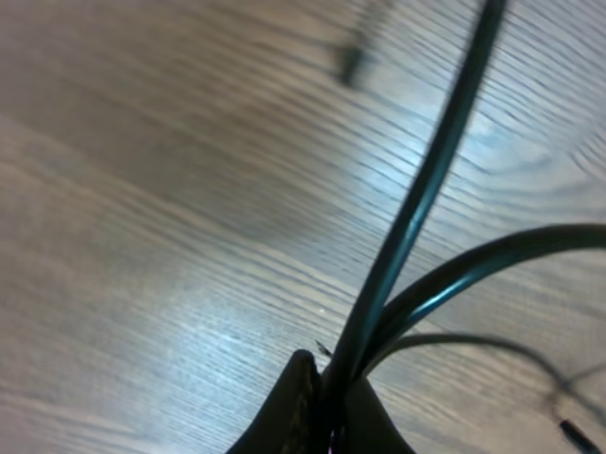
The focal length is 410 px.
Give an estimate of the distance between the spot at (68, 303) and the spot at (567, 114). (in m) Straight line: 0.316 metres.
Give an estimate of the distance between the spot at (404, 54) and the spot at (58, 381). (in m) Straight line: 0.297 metres.
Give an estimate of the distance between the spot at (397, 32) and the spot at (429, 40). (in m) Straight line: 0.018 metres.
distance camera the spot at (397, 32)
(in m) 0.211 metres from the camera.
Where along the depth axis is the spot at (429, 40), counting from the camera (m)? 0.212 metres.
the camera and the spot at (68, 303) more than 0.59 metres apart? No.
